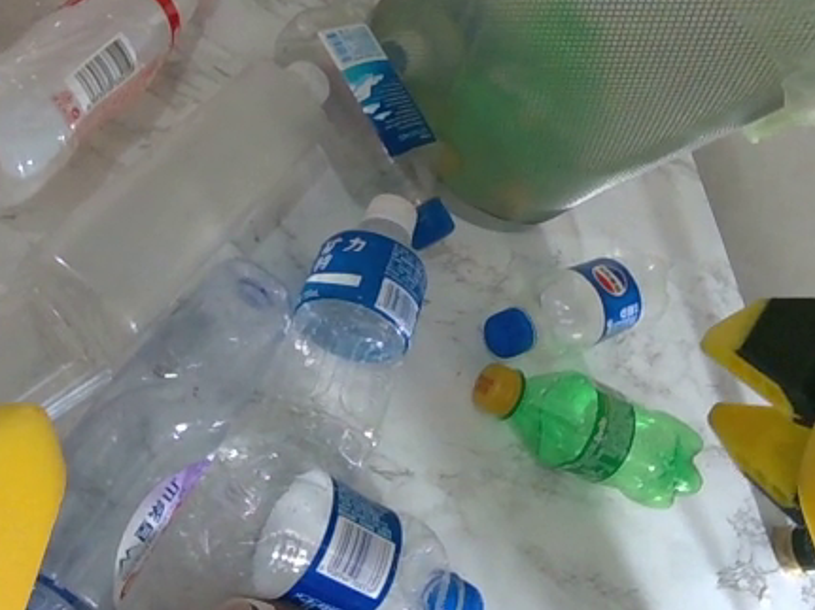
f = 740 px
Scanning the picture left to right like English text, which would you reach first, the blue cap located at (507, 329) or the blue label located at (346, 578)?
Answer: the blue label
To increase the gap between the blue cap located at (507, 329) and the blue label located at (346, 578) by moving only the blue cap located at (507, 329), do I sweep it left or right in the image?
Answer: right
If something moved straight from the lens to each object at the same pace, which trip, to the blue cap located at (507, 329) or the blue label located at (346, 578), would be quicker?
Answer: the blue label
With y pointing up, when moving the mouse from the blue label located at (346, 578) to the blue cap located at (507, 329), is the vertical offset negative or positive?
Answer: positive
